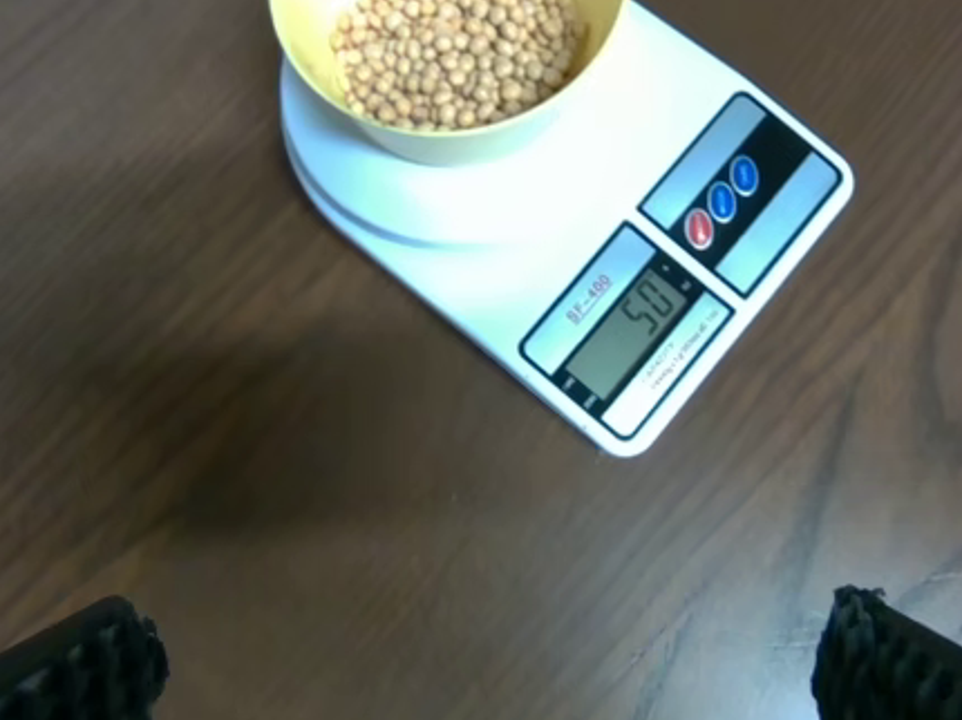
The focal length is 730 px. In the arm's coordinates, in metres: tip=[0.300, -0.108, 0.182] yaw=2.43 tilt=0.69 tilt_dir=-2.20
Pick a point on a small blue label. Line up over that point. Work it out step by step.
Small blue label: pixel (743, 166)
Spot straight below the gripper: (519, 587)
Gap right in the image: about 0.089 m
Gap up in the image: about 0.162 m
Image right, in the arm's axes = (cos(yaw), sin(yaw)) = (cos(2.43), sin(2.43)) = (-0.757, 0.653)
Image up, in the arm's axes = (-sin(yaw), cos(yaw)) = (-0.653, -0.757)
Move = gap right * image right + gap up * image up = 0.089 * (-0.757, 0.653) + 0.162 * (-0.653, -0.757) = (-0.173, -0.065) m
Target = tip + move = (0.300, -0.108) + (-0.173, -0.065) = (0.127, -0.173) m
Length of the move = sqrt((-0.173)^2 + (-0.065)^2) = 0.185 m
Lined up before the move (within 0.02 m)? 0.185 >= 0.02, so no
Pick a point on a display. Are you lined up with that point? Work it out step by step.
Display: pixel (645, 316)
Spot straight below the gripper: (519, 587)
Gap right in the image: about 0.047 m
Gap up in the image: about 0.101 m
Image right, in the arm's axes = (cos(yaw), sin(yaw)) = (cos(2.43), sin(2.43)) = (-0.757, 0.653)
Image up, in the arm's axes = (-sin(yaw), cos(yaw)) = (-0.653, -0.757)
Move = gap right * image right + gap up * image up = 0.047 * (-0.757, 0.653) + 0.101 * (-0.653, -0.757) = (-0.102, -0.046) m
Target = tip + move = (0.300, -0.108) + (-0.102, -0.046) = (0.198, -0.154) m
Length of the move = sqrt((-0.102)^2 + (-0.046)^2) = 0.112 m
Lined up (within 0.02 m)? 0.112 >= 0.02, so no
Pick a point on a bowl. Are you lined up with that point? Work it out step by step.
Bowl: pixel (484, 141)
Spot straight below the gripper: (519, 587)
Gap right in the image: about -0.010 m
Gap up in the image: about 0.143 m
Image right, in the arm's axes = (cos(yaw), sin(yaw)) = (cos(2.43), sin(2.43)) = (-0.757, 0.653)
Image up, in the arm's axes = (-sin(yaw), cos(yaw)) = (-0.653, -0.757)
Move = gap right * image right + gap up * image up = -0.010 * (-0.757, 0.653) + 0.143 * (-0.653, -0.757) = (-0.086, -0.115) m
Target = tip + move = (0.300, -0.108) + (-0.086, -0.115) = (0.214, -0.223) m
Length of the move = sqrt((-0.086)^2 + (-0.115)^2) = 0.144 m
Lined up (within 0.02 m)? 0.144 >= 0.02, so no
